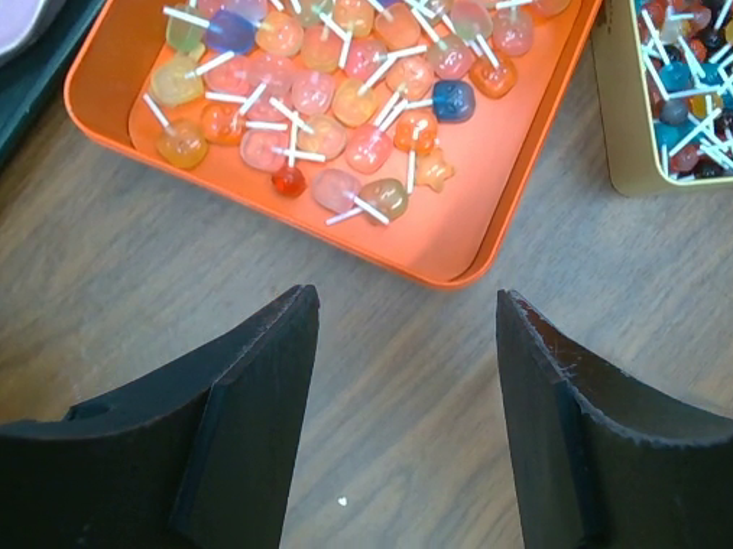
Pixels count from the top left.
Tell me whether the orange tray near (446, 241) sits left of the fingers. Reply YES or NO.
NO
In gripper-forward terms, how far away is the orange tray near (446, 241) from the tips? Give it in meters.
about 0.093 meters
